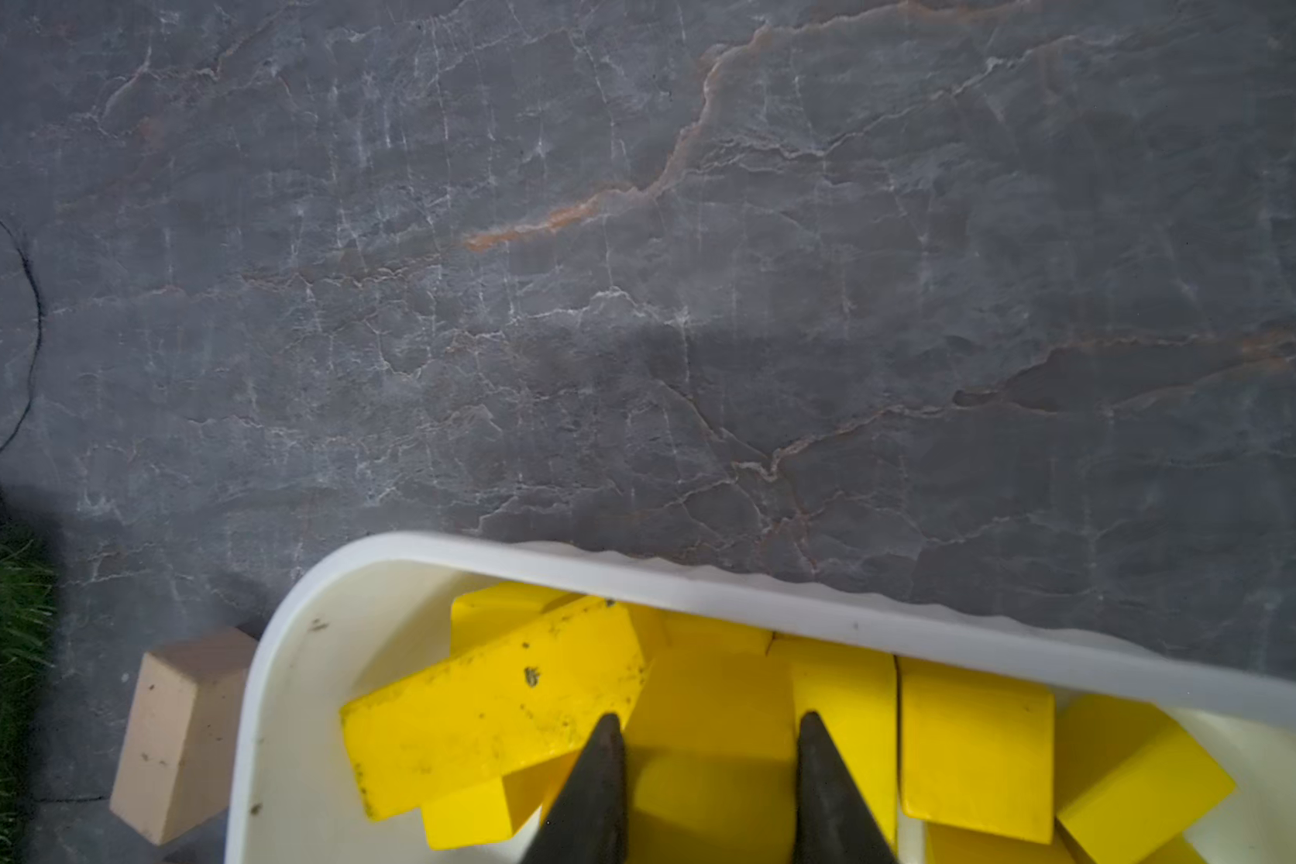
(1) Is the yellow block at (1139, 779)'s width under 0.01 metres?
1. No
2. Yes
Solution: 1
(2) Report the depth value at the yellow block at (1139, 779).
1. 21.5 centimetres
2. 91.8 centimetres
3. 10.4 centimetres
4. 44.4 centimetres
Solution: 3
